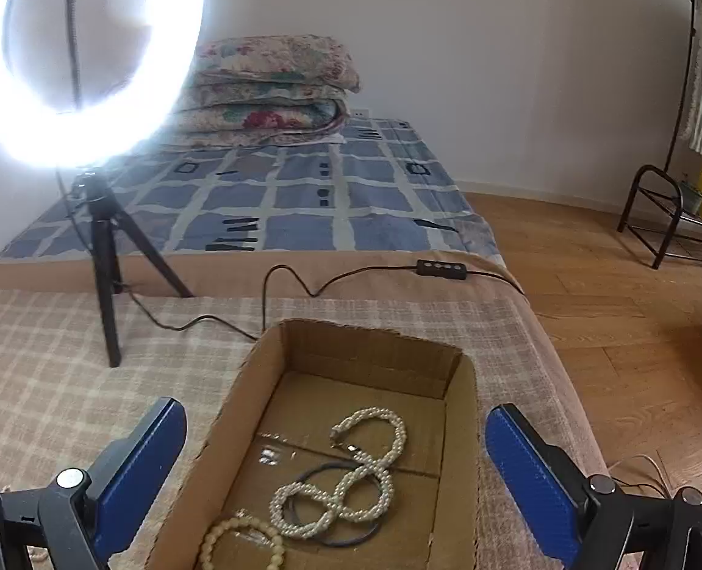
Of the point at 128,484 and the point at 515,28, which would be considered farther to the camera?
the point at 515,28

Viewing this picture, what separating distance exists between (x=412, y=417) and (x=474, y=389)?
72 mm

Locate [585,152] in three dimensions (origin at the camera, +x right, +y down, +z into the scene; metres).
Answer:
(1.140, -0.643, 1.479)

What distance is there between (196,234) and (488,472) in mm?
550

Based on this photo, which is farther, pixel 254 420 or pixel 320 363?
pixel 320 363

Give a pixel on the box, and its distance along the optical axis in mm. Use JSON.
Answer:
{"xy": [458, 375], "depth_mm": 304}

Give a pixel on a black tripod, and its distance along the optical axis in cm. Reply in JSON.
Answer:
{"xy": [109, 260], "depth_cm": 33.1}

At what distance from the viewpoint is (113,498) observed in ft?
0.189

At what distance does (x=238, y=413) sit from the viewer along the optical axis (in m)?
0.261

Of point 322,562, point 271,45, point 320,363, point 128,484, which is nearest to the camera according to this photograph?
point 128,484

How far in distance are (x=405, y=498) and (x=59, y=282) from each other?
538 millimetres

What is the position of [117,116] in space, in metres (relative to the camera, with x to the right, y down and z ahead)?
(-0.190, -0.141, 0.243)

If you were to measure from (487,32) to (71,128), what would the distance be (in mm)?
1524

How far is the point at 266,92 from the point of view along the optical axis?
912 millimetres

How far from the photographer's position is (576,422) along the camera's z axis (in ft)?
1.037

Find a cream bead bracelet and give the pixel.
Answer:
(241,555)

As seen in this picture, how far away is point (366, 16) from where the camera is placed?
1171mm

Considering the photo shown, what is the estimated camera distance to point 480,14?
3.769 ft

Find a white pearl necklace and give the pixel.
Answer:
[347, 486]

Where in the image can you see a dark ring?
[329, 537]

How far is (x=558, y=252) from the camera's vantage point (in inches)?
49.36

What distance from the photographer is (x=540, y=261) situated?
3.919ft
